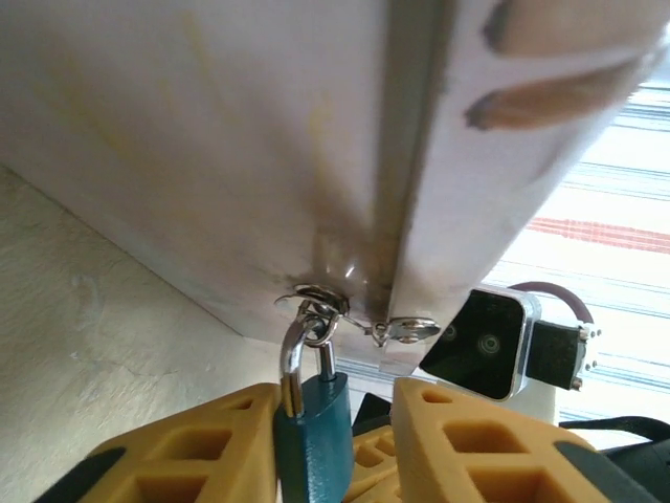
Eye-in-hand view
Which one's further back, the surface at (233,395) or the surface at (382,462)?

The surface at (382,462), by depth.

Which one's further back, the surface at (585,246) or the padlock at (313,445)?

The surface at (585,246), by depth.

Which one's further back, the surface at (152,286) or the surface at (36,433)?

The surface at (152,286), by depth.

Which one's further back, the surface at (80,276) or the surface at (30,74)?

The surface at (80,276), by depth.

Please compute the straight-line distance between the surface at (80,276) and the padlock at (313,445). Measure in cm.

My estimate is 6.5 cm.

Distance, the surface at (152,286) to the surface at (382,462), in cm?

About 8.8 cm, straight-line.

